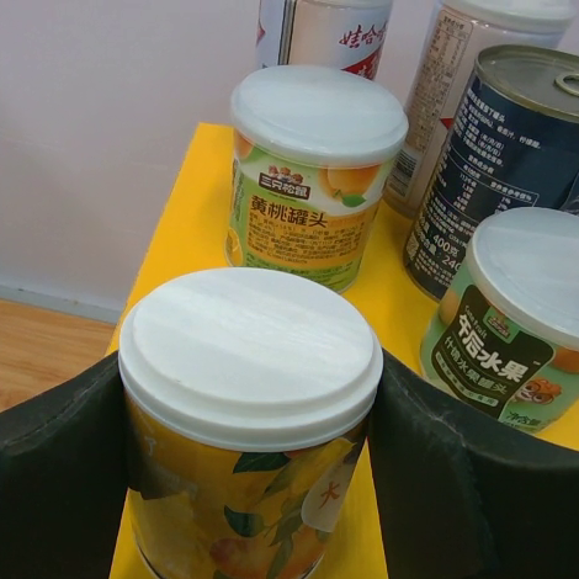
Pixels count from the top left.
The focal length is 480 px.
Suppose the image were accidentally flipped horizontally. Would the dark can at (551, 122) then show up to the left or right of the white-lidded small can at (334, 33)?
A: left
B: right

A

Suppose wrapping paper unrolled sideways across the frame reached the white-lidded small can at (334, 33) first and the dark can at (551, 122) second. Which edge, right or left, did it start at?
A: right
B: left

B

Trimming the image from the bottom edge upward, which of the dark can at (551, 122) or the white-lidded small can at (334, 33) stays visible longer?
A: the dark can
B: the white-lidded small can

B

